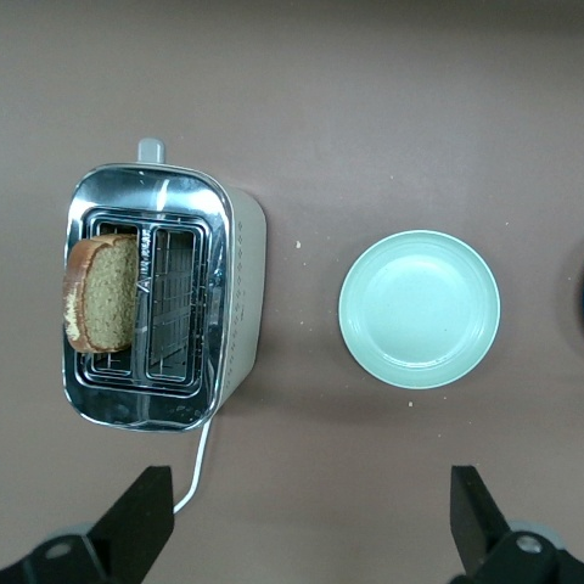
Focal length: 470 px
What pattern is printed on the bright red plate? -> The plate is pale mint green and plain, not red.
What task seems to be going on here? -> Moving bread between toaster and plate
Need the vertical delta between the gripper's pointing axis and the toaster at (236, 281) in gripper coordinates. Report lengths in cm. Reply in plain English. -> 5.2 centimetres up in the tool frame.
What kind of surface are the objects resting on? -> They are resting on a plain, smooth grayish-brown surface.
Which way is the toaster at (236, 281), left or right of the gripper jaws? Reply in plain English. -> Left, no doubt.
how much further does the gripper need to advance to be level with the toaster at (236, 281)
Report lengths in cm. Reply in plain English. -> 29.0 centimetres along the approach axis.
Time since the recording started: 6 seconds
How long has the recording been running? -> 6 seconds
